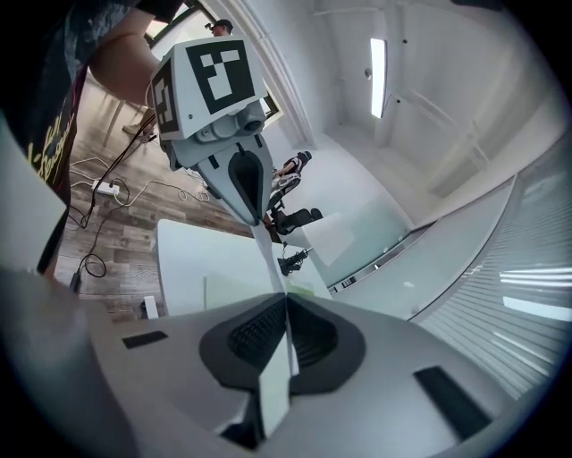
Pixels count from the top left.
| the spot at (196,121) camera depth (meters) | 0.06 |
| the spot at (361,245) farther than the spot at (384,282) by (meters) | 1.26 |
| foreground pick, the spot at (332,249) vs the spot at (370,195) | spot at (332,249) |
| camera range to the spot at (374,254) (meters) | 2.09 |
